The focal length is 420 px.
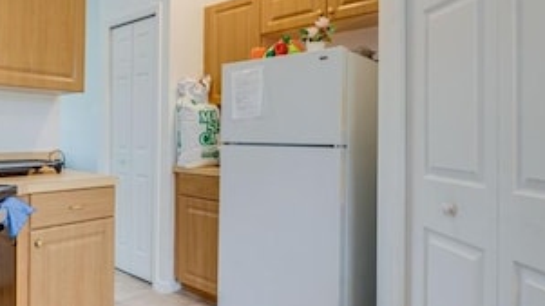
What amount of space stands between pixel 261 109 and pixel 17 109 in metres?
1.28

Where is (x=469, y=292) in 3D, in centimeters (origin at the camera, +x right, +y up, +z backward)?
(53, -40, -141)

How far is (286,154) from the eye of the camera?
7.08 feet

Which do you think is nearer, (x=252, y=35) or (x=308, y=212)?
(x=308, y=212)

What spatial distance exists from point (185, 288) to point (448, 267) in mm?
1815

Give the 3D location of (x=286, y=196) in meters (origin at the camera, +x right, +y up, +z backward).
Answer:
(0.03, -0.21, -2.17)

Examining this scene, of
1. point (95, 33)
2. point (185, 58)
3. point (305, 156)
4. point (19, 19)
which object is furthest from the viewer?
point (95, 33)

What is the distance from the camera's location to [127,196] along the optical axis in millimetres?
2972

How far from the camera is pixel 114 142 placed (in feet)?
9.88

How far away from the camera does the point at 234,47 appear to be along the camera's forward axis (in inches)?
114

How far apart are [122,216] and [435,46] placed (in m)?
2.38

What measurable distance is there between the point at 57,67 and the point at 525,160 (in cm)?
179

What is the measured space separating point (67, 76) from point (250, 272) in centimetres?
140

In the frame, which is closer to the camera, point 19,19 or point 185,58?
point 19,19

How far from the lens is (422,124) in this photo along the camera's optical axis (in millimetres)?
1601

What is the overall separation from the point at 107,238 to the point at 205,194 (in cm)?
88

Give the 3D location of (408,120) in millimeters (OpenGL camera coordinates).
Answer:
(449, 122, -1687)

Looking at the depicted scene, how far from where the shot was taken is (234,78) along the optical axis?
2.31 metres

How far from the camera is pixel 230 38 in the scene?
2913mm

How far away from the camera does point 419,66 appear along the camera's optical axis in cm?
162

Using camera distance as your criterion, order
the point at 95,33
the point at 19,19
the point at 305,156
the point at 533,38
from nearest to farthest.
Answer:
1. the point at 533,38
2. the point at 19,19
3. the point at 305,156
4. the point at 95,33

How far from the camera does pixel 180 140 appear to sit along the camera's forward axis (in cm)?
274

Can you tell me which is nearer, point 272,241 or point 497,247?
point 497,247
